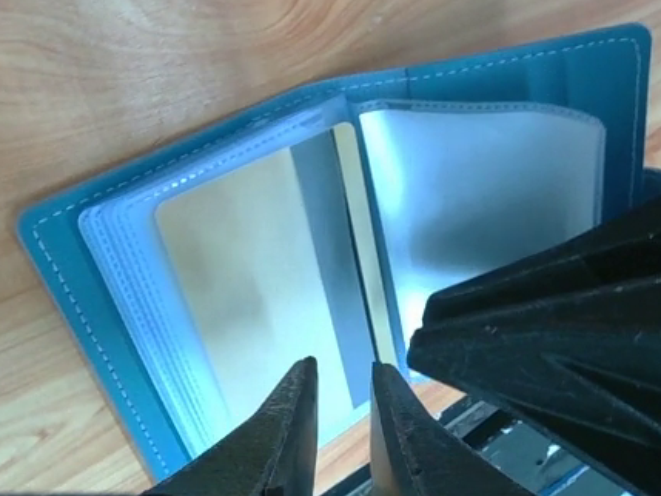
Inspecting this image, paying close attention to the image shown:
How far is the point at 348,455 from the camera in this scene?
8.97 inches

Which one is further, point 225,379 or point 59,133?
point 225,379

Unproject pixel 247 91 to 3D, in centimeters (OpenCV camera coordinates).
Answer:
(-2.0, -3.7, 16.2)

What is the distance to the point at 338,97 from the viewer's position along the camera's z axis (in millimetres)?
163

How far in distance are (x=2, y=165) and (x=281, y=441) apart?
8.6 centimetres

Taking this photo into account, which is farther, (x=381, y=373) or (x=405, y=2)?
(x=405, y=2)

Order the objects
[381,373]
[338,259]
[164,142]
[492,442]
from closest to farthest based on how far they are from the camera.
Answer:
1. [381,373]
2. [164,142]
3. [338,259]
4. [492,442]

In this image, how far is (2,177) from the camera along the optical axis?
13.9 cm

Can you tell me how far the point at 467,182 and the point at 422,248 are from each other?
0.077 ft

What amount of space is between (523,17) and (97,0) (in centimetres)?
12.5

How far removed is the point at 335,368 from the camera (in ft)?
0.614

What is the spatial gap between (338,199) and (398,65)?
0.142 ft

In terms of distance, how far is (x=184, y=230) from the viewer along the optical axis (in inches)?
5.90

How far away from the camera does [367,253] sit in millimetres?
181

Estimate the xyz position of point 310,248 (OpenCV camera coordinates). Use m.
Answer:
(-0.005, 0.000, 0.170)

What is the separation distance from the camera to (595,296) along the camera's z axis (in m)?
0.141

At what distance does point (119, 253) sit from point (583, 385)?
0.108 metres

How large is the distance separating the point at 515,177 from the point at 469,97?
2.4cm

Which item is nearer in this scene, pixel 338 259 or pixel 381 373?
pixel 381 373

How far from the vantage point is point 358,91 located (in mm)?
166

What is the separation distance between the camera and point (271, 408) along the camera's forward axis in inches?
4.36

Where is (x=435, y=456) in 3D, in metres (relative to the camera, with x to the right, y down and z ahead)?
(0.014, 0.029, 0.090)

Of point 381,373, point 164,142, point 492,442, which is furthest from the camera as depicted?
point 492,442
